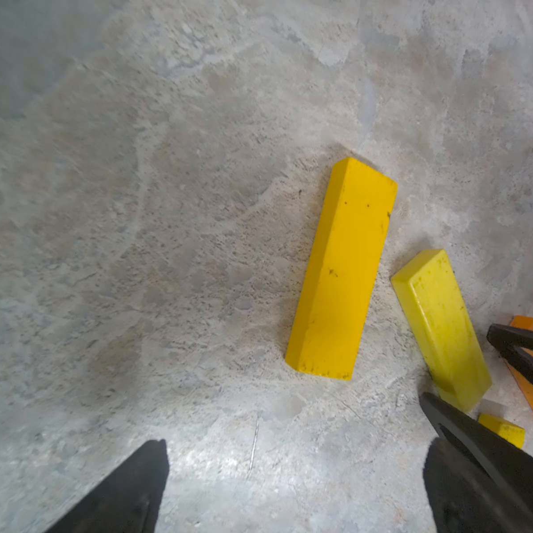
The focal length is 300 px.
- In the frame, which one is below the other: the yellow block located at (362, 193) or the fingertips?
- The fingertips.
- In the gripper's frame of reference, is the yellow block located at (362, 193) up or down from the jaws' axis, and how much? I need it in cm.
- Up by 6.1 centimetres.
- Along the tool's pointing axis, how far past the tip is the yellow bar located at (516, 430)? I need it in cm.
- 6.6 centimetres.
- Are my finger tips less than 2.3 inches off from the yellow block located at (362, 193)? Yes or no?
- No.
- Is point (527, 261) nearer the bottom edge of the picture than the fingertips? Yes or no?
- No.
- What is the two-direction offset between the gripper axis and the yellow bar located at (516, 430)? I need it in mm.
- Right by 141 millimetres; down by 77 millimetres.
